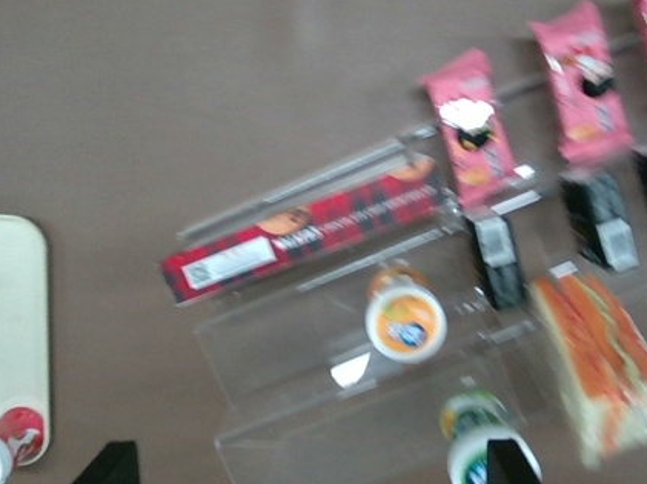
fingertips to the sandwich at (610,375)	259 mm.
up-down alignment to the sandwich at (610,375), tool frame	52 mm down.
